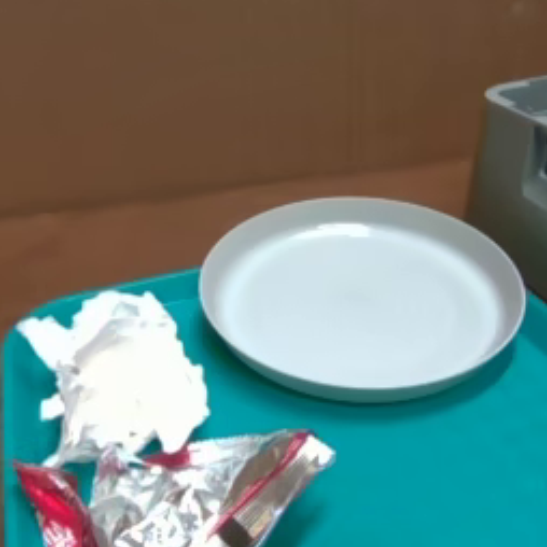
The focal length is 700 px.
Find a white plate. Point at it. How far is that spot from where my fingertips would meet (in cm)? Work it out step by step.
Where the fingertips would meet: pixel (216, 524), depth ≈ 9.5 cm
White plate: pixel (360, 293), depth ≈ 44.8 cm
Ahead = object depth - fingertip depth = 44.8 - 9.5 = 35.3 cm
Right of the fingertips ≈ 8.9 cm
Down from the fingertips ≈ -2.3 cm
Distance = √(ahead² + right² + down²) = √(35.3² + 8.9² + (-2.3)²) = 36.5 cm
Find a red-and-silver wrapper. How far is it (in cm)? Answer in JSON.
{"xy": [188, 509], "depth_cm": 27.5}
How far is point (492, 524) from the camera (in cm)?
29.3
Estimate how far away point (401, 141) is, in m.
0.629
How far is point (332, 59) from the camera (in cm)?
58.7
